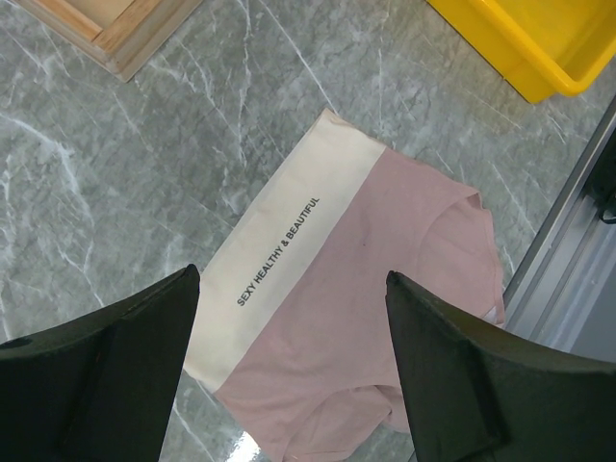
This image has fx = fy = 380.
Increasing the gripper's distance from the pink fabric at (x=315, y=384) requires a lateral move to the left.
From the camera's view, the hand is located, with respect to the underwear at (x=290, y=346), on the right.
